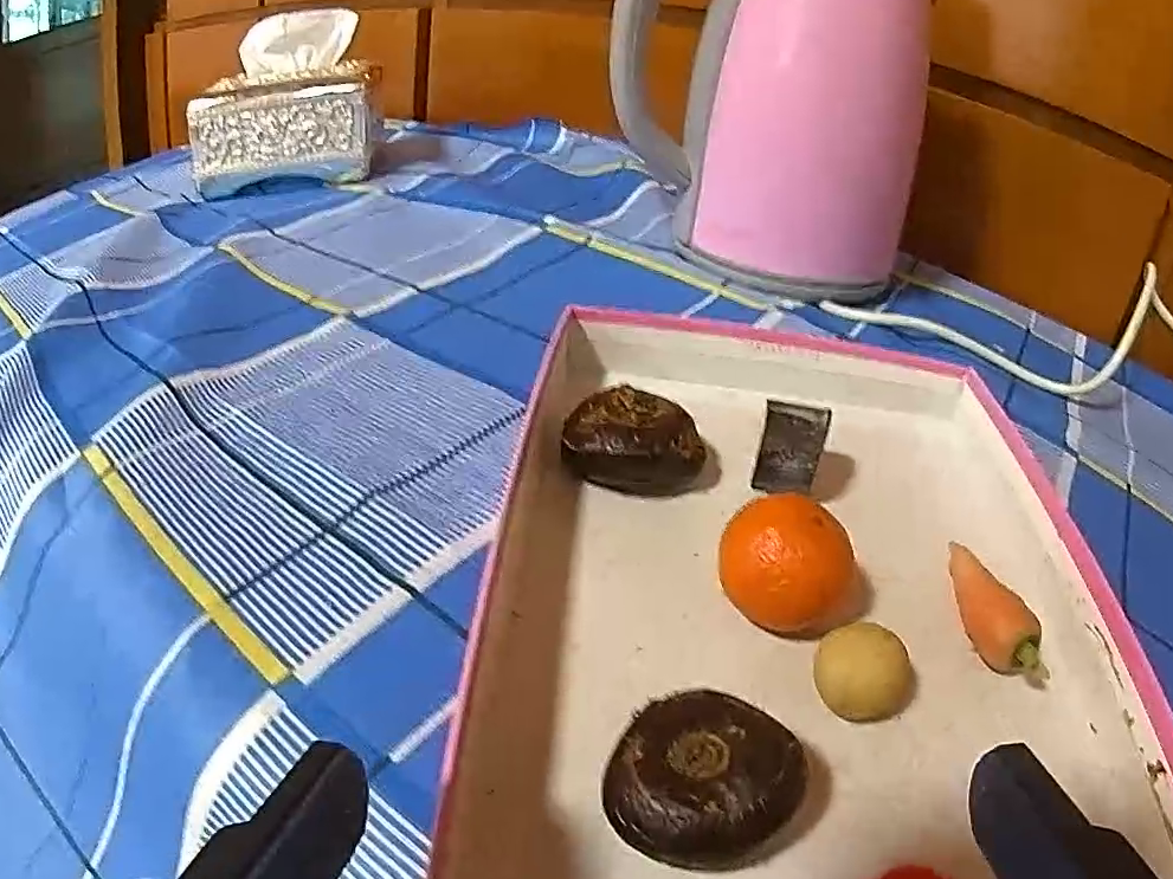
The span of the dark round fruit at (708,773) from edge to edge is 40 millimeters.
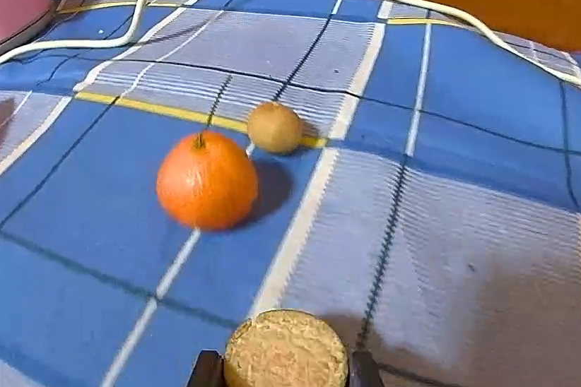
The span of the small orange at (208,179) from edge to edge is 39 millimeters.
